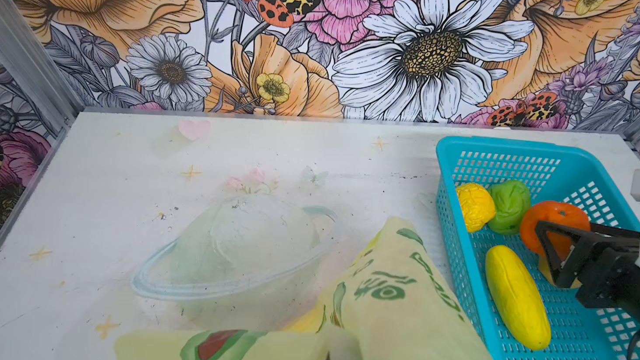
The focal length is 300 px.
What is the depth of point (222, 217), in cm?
43.4
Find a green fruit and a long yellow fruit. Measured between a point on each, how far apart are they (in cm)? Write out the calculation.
Green fruit: pixel (510, 195), depth: about 44.4 cm
Long yellow fruit: pixel (513, 287), depth: about 37.9 cm
Offset in the image plane: about 11.6 cm
Depth offset = 44.4 - 37.9 = 6.5 cm
Straight-line distance = sqrt(offset in the image plane^2 + depth offset^2) = sqrt(11.6^2 + 6.5^2) = 13.3 cm
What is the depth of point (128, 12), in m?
0.43
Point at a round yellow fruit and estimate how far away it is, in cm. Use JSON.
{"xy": [475, 198], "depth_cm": 42.8}
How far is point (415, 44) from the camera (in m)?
0.50
